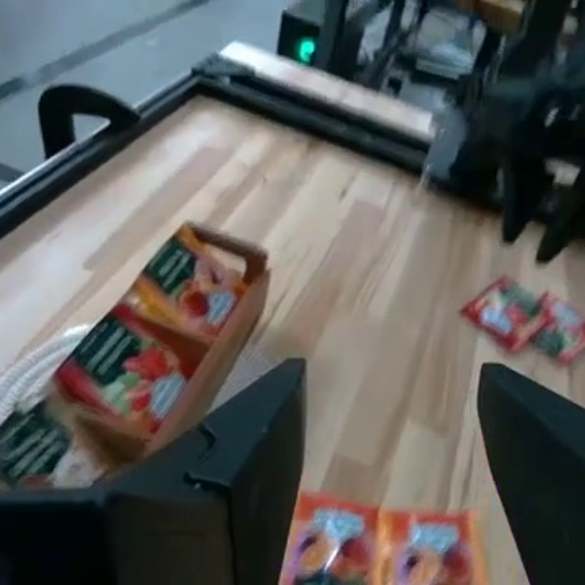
Operator: Checking alignment with the red sachet near [506, 311]: does the arm go left or right?
Robot: right
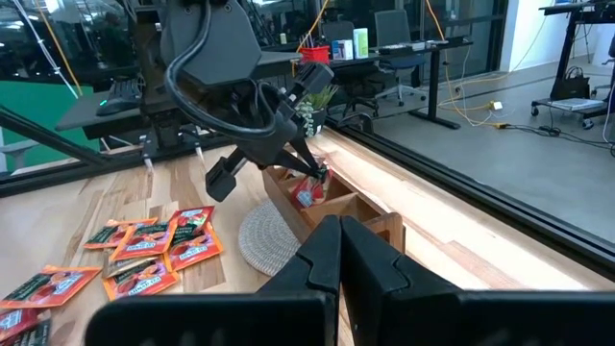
Operator: Checking alignment with the wooden tray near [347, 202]: does the arm go left or right?
Robot: right
